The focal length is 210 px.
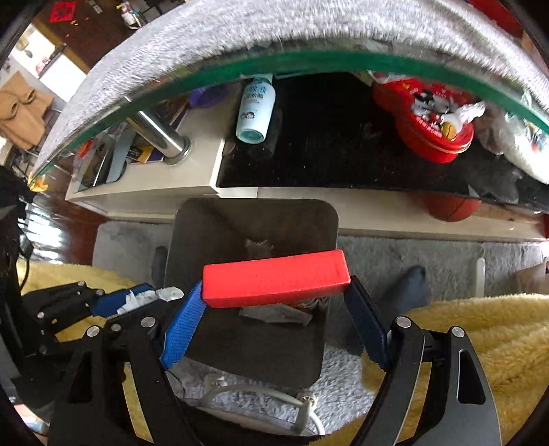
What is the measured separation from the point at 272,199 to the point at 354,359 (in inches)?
14.29

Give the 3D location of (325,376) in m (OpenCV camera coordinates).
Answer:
(0.107, 0.313, 0.349)

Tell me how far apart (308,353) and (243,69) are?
0.220m

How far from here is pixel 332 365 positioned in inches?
13.87

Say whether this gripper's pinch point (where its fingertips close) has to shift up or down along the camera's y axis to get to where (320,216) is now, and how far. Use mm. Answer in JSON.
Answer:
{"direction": "up", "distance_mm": 46}

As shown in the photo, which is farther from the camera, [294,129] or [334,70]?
[294,129]

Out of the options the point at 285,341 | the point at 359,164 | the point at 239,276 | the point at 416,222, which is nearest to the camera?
the point at 239,276

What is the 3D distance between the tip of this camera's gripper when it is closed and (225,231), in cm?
11.5

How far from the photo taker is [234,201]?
0.230m

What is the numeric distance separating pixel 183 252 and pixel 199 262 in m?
0.026

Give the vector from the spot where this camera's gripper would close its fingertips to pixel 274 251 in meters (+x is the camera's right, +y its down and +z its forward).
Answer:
(-0.001, -0.011, 0.078)

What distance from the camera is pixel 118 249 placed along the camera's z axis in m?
0.569

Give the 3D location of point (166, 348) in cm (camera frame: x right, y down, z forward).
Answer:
(-4.0, 4.6, 6.2)

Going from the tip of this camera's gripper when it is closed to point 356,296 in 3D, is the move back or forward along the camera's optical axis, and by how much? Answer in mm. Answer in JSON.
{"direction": "back", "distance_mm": 35}

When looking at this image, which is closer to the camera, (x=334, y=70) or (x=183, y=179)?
(x=334, y=70)

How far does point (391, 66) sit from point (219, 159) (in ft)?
0.807

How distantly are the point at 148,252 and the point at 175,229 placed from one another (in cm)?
38.0

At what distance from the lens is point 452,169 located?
0.194 meters

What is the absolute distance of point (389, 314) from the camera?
7.6 centimetres

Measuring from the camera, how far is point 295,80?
0.924 feet

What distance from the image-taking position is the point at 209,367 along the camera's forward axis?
40.8cm

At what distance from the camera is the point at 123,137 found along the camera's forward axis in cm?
33.5

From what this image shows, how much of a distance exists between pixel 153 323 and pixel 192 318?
0.024 metres

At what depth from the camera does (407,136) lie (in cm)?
20.3

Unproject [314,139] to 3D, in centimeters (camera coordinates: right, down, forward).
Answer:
(5.0, -10.9, 24.8)

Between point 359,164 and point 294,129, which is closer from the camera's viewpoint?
point 359,164

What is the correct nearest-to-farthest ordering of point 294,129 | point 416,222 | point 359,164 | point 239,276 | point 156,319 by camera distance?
point 156,319 < point 239,276 < point 359,164 < point 294,129 < point 416,222
